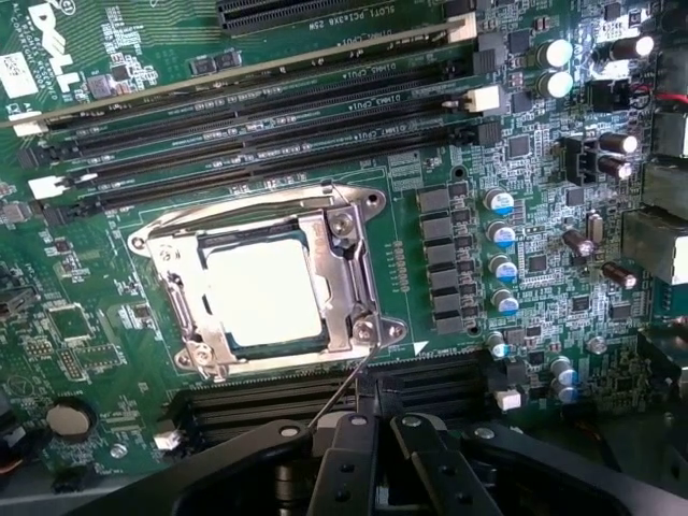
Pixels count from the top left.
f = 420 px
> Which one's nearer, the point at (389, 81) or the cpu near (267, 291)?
point at (389, 81)
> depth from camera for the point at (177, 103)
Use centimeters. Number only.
14.5
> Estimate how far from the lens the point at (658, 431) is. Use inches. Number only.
7.2
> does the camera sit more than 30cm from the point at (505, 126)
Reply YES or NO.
NO
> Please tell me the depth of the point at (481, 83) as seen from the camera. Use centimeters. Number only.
14.0
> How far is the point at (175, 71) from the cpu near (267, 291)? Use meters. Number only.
0.084
